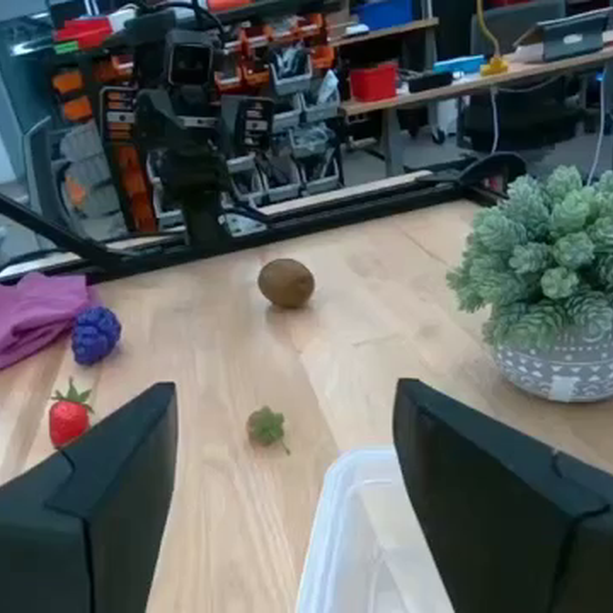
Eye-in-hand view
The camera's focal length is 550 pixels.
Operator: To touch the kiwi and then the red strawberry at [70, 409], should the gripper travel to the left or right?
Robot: left
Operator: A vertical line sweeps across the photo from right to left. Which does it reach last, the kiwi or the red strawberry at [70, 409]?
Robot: the red strawberry
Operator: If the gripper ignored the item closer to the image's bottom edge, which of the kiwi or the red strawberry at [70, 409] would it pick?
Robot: the kiwi
